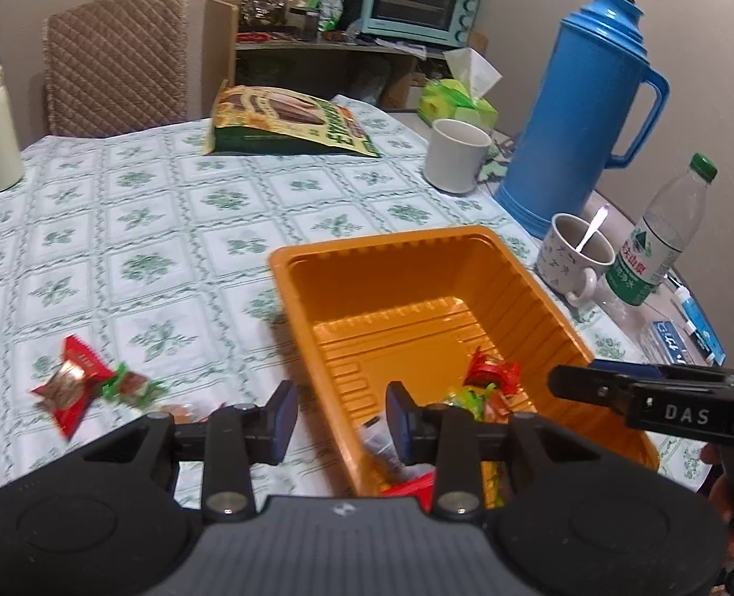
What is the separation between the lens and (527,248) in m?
0.467

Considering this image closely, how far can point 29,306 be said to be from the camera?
0.263 meters

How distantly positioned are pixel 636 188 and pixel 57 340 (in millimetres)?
1193

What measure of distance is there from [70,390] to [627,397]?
1.078ft

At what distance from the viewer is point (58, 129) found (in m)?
0.787

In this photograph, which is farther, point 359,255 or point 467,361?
point 467,361

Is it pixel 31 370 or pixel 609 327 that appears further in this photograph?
pixel 609 327

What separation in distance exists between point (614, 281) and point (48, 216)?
2.166ft

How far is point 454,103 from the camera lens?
625 mm

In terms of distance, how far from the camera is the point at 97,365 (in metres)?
0.230

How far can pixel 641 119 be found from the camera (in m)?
0.766

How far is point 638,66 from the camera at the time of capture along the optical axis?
0.318 metres

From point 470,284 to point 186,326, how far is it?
257mm

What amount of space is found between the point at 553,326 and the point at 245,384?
0.801 feet

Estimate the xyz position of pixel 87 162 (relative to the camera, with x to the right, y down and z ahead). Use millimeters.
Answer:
(-390, -192, 430)

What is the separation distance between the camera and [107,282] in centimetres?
30.5

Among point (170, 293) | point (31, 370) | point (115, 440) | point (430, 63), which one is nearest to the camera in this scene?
point (115, 440)

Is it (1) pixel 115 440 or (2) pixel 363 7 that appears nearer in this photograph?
(1) pixel 115 440

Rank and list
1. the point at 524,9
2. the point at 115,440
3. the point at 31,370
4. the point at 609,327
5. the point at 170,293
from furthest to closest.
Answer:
the point at 524,9
the point at 609,327
the point at 170,293
the point at 31,370
the point at 115,440

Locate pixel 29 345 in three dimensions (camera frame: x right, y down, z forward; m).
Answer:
(-0.281, 0.042, 0.239)

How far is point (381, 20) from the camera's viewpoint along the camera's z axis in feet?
3.307

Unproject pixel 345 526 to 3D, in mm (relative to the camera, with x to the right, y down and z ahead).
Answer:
(-3, 36, 55)

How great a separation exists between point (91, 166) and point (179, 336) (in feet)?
1.118
